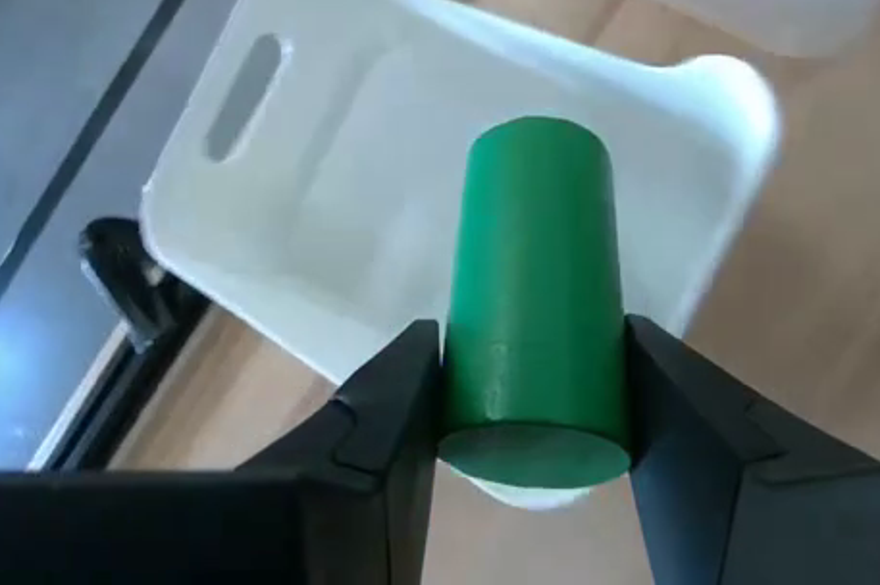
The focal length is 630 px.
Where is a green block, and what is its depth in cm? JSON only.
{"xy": [530, 314], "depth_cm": 9.1}
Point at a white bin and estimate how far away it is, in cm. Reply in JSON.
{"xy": [426, 181], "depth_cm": 28.6}
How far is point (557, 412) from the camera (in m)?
0.083
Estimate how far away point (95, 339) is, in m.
1.587
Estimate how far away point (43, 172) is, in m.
1.768
